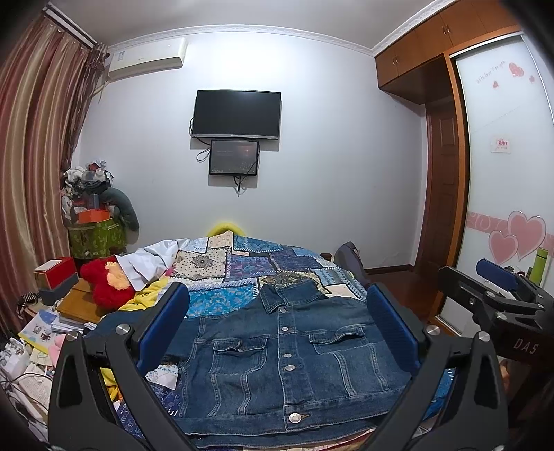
**Question:** Estimate how far from the lens the point at <188, 330> is. I need it in inches.
**Answer:** It's roughly 19.5 in from the lens.

**Question:** Estimate depth: the blue denim jacket at <284, 361>. I need it in inches.
**Answer:** About 12.7 in.

**Question:** How far back from the lens is the red plush toy at <107, 284> (inches)?
**Answer:** The camera is 22.3 in from the red plush toy at <107, 284>.

**Question:** Please report the distance between the lens and the point at <336, 149>. I need it in inches.
**Answer:** I'd estimate 73.2 in.

**Question:** Depth comparison between the TV at <237, 115> and the white garment at <152, 260>: which is farther?
**Answer:** The TV.

**Question:** depth from camera for the point at <356, 369>
I need it in inches.
**Answer:** The depth is 10.9 in.

**Question:** Could you estimate how much farther the point at <378, 277> is from the camera than the point at <195, 214> (inches)?
**Answer:** I'd say 12.9 in.

